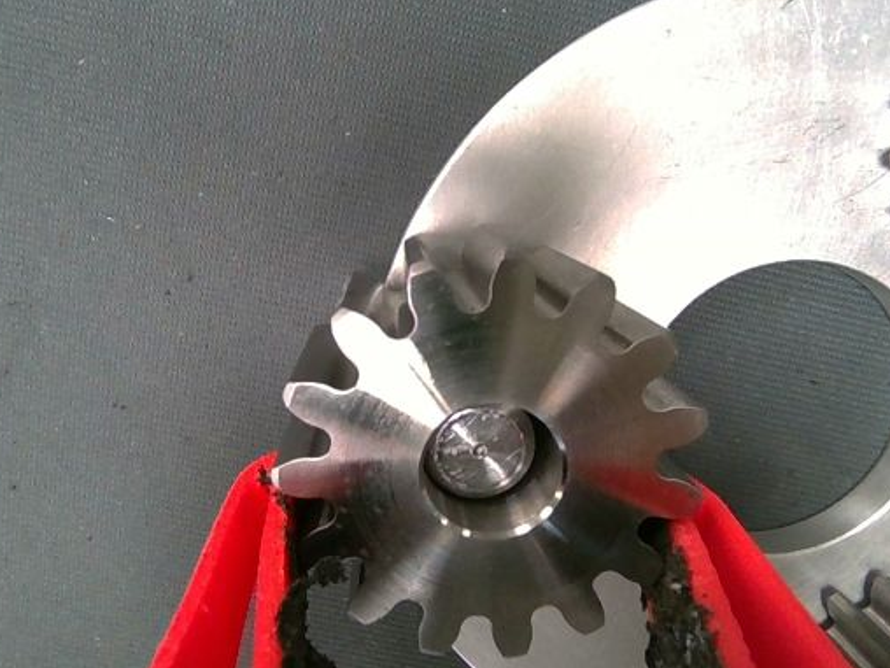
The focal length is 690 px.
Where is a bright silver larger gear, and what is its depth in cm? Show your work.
Location: (489, 477)
Edges: (363, 569), (633, 313)
Size in the image = sqrt((633 - 363)^2 + (569 - 313)^2) = 372 px
Real size ≈ 4.2 cm
Depth = focal length * real size / size in the image = 690 * 4.2 / 372 = 7.8 cm
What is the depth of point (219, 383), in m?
0.12
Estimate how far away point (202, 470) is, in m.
0.12
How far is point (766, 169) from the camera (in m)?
0.10
